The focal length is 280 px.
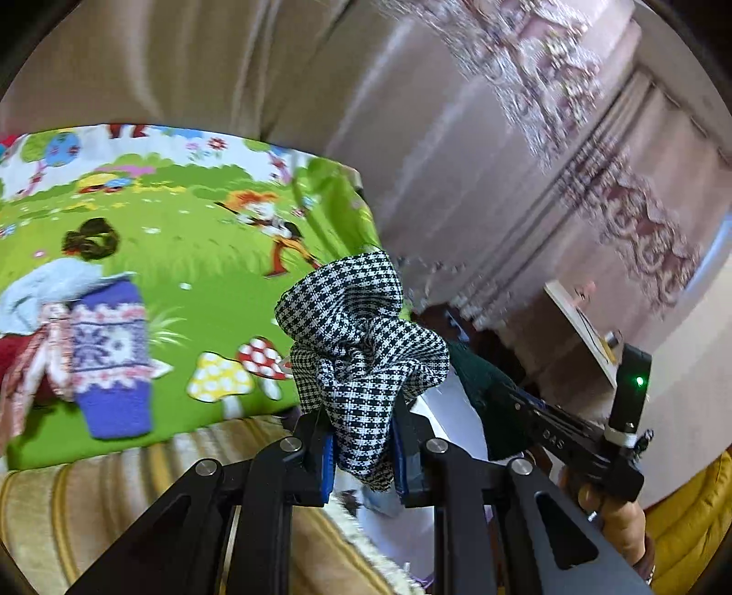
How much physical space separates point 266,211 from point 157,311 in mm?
306

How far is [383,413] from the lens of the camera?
9.1 cm

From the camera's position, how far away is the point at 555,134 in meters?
0.755

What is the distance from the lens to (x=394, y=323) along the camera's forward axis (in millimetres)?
108

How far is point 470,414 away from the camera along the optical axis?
0.450 m

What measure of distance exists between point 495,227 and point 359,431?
128.3 cm

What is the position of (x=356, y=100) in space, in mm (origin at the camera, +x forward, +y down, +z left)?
(532, -518, 11)

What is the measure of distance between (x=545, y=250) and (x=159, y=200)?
178.3 cm

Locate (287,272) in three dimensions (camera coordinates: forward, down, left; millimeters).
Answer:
(397, -64, 106)

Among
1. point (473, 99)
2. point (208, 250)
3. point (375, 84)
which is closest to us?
point (208, 250)

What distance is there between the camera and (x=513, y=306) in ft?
5.452

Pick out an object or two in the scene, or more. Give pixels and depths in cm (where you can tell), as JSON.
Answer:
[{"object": "light blue cloth", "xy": [41, 289]}, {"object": "black-and-white checked cloth", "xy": [364, 341], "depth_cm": 10.5}, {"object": "blue patterned knit", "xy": [112, 362]}, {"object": "striped cushion", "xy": [137, 504]}]

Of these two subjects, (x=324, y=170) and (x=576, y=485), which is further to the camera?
(x=324, y=170)

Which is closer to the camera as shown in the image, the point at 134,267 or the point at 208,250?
the point at 134,267

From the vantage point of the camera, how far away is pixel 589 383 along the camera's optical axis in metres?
1.349

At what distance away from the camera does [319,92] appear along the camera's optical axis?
1.620 feet

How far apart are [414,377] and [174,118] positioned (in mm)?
699

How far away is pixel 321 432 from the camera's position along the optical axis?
88mm
